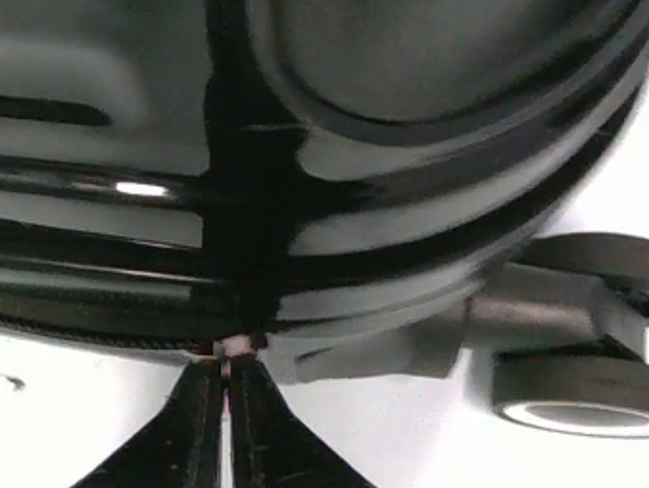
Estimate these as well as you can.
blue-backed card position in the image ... Can't see any blue-backed card.
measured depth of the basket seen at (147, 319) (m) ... No basket in this image.
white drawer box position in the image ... White drawer box not visible.
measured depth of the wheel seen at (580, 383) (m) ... 0.227
